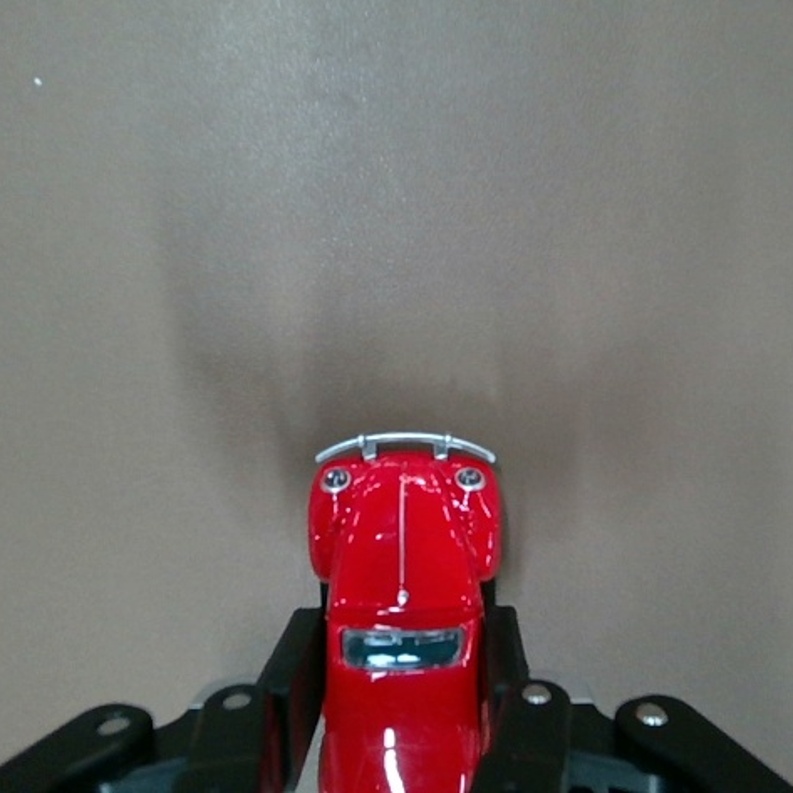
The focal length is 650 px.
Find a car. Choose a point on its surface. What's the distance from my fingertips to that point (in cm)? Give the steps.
Where the fingertips would meet: at (405, 643), depth: about 16.4 cm
Car: at (404, 515), depth: about 13.5 cm
Ahead = object depth - fingertip depth = 13.5 - 16.4 = -2.9 cm
Right of the fingertips: about 0.2 cm
Down from the fingertips: about -3.8 cm
Total distance = sqrt(ahead^2 + right^2 + down^2) = sqrt((-2.9)^2 + 0.2^2 + (-3.8)^2) = 4.8 cm
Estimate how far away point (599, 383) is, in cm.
15.9
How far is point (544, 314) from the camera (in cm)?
15.6
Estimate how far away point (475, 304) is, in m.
0.155
